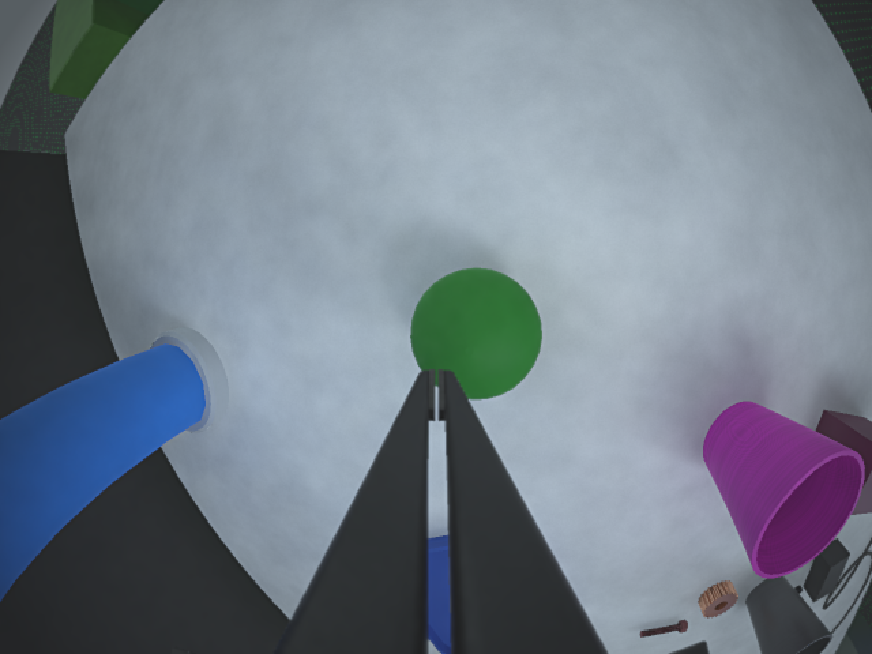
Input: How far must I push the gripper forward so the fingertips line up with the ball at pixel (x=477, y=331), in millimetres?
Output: Approx. 33 millimetres.
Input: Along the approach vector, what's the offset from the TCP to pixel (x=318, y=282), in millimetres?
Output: Approx. 117 millimetres.
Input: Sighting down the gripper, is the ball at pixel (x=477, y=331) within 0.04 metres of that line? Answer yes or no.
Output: Yes.
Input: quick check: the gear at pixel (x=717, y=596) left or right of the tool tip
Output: Right.
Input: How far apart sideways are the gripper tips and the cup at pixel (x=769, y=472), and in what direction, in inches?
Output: 6.6 inches to the right.
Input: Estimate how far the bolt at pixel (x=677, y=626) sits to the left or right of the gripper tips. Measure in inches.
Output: 9.5 inches to the right.
